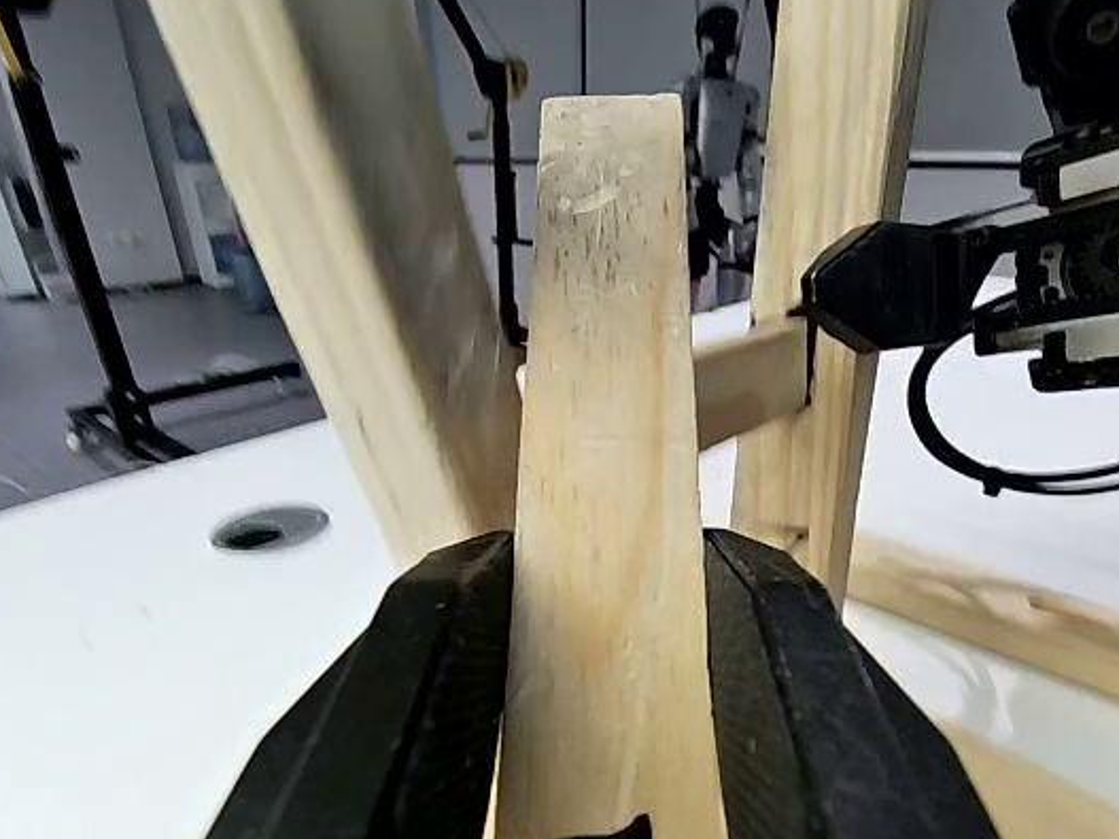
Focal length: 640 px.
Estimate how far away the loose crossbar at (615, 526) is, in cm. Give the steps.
Actual size ≈ 2.7 cm
Edge pixels: (517, 526), (699, 526)
Size in pixels = 699 − 517 = 182 px
Distance from the camera = focal length × actual size / size in pixels = 640 × 2.7 / 182 = 9.5 cm
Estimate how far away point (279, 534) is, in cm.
35.4
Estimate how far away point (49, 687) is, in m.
0.249
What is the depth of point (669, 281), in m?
0.112
